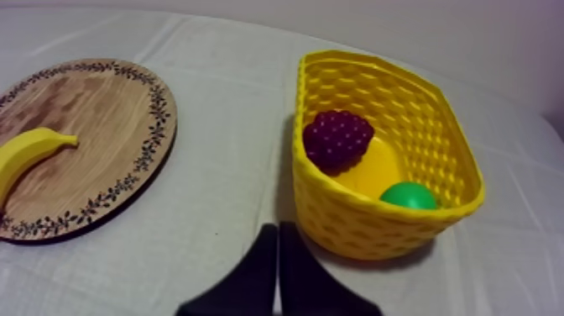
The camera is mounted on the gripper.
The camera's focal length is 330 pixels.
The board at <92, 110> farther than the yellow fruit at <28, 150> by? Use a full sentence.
The board at <92, 110> is more remote from the camera than the yellow fruit at <28, 150> by 0.090 metres.
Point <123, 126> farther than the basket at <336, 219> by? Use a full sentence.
Point <123, 126> is more remote from the camera than the basket at <336, 219> by 0.098 metres.
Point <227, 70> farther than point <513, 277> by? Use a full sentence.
Point <227, 70> is more remote from the camera than point <513, 277> by 0.161 metres.
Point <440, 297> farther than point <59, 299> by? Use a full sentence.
Point <440, 297> is more remote from the camera than point <59, 299> by 0.077 metres.
